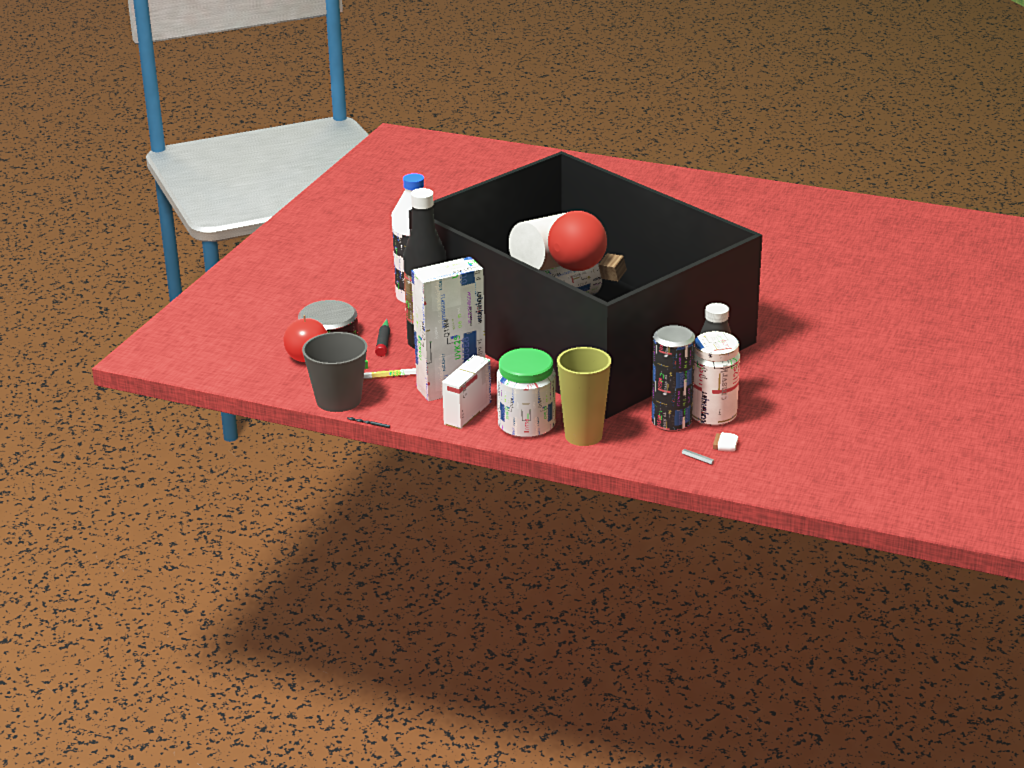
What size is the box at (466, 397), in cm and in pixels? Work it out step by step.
Physical span ≈ 8.2 cm
Opposite edges: (466, 361), (466, 423)
Span in the image = 423 - 361 = 62 px
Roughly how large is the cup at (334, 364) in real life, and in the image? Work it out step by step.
Physical span ≈ 11.0 cm
Opposite edges: (334, 332), (334, 411)
Span in the image = 411 - 332 = 79 px
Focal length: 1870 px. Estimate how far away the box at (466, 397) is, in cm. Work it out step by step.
Distance = focal length × physical span / span in the image = 1870 × 8.2 / 62 = 247.3 cm
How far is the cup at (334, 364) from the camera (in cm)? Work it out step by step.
Distance = focal length × physical span / span in the image = 1870 × 11.0 / 79 = 260.4 cm
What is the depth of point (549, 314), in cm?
249.1
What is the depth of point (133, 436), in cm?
366.3
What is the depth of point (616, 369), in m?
2.46
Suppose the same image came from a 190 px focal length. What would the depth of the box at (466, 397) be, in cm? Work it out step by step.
Distance = focal length × physical span / span in the image = 190 × 8.2 / 62 = 25.1 cm
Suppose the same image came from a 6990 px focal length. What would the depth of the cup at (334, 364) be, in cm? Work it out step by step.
Distance = focal length × physical span / span in the image = 6990 × 11.0 / 79 = 973.3 cm
